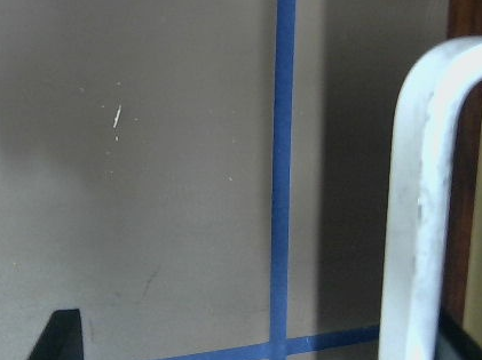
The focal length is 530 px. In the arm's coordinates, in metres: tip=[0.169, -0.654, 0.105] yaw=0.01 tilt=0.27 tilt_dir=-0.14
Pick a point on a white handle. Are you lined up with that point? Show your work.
White handle: pixel (419, 194)
Spot straight below the gripper: (167, 212)
Error right in the image ~ 0.047 m
Error up in the image ~ 0.039 m
Image right, in the arm's axes = (cos(yaw), sin(yaw)) = (cos(0.01), sin(0.01)) = (1.000, 0.010)
Image up, in the arm's axes = (-sin(yaw), cos(yaw)) = (-0.010, 1.000)
Move = error right * image right + error up * image up = 0.047 * (1.000, 0.010) + 0.039 * (-0.010, 1.000) = (0.047, 0.039) m
Goal = tip + move = (0.169, -0.654) + (0.047, 0.039) = (0.216, -0.615) m
Distance to move = sqrt(0.047**2 + 0.039**2) = 0.061 m
Lined up (within 0.02 m)? 0.061 >= 0.02, so no
